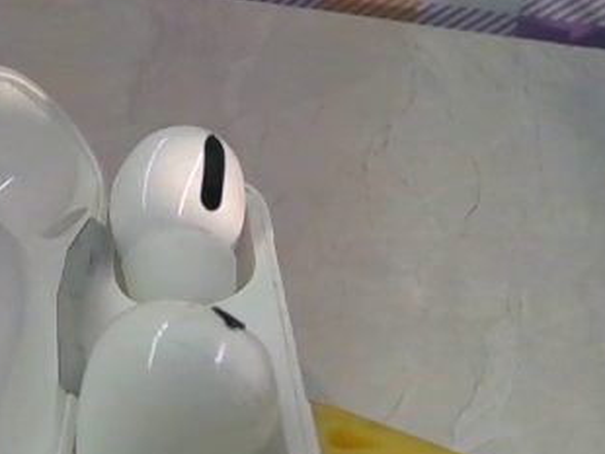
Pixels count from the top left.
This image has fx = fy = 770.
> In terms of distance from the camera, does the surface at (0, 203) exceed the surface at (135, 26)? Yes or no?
No
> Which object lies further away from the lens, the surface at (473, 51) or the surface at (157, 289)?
The surface at (473, 51) is further.
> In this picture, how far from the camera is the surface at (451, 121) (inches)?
21.0 inches.
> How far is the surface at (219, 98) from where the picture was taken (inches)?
20.9 inches from the camera.
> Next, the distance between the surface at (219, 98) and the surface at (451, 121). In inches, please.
approx 6.2 inches
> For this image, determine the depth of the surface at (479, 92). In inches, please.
Close to 22.2 inches.
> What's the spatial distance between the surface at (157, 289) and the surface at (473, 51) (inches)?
About 22.5 inches.
